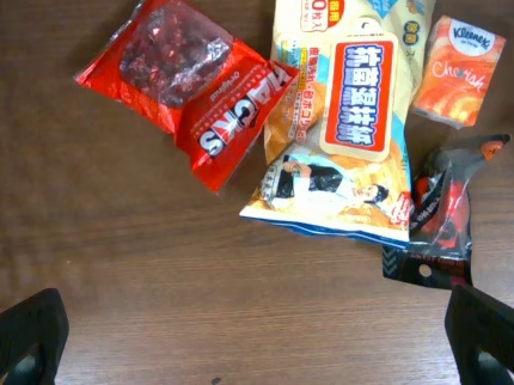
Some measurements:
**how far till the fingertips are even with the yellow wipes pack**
To be level with the yellow wipes pack, the gripper must still advance 24.9 cm.

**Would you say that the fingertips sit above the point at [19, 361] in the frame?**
Yes.

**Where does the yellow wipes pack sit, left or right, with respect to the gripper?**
Aligning the TCP with the yellow wipes pack requires a shift to the right.

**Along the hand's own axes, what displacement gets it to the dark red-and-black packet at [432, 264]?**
Measured from the fingertips in gripper coordinates, the dark red-and-black packet at [432, 264] lies 14.4 cm to the right, 13.8 cm down and 18.2 cm forward.

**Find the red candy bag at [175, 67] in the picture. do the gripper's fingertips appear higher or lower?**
In the picture, the gripper's fingertips appear lower than the red candy bag at [175, 67].

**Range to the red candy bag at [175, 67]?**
The camera is separated from the red candy bag at [175, 67] by 30.0 cm.

